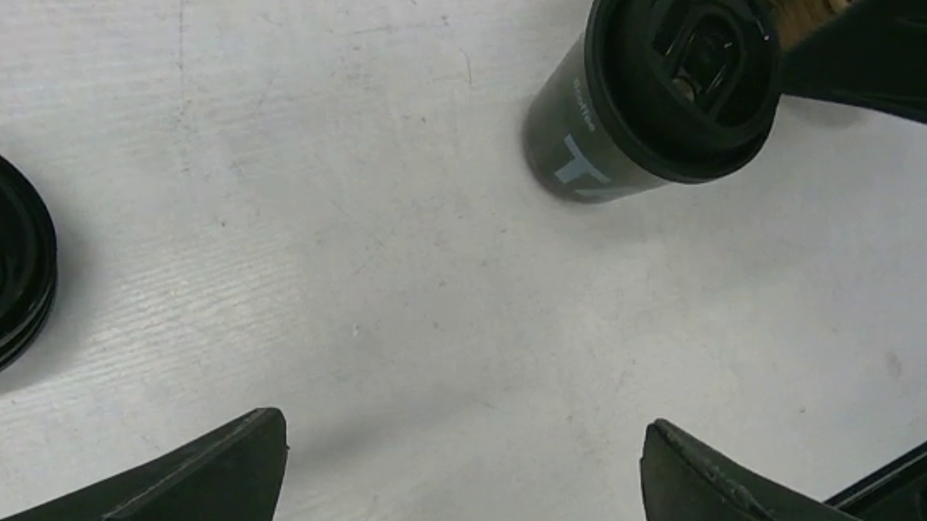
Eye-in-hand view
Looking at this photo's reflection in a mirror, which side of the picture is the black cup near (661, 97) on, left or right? left
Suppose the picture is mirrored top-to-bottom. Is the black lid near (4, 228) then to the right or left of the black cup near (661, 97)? left
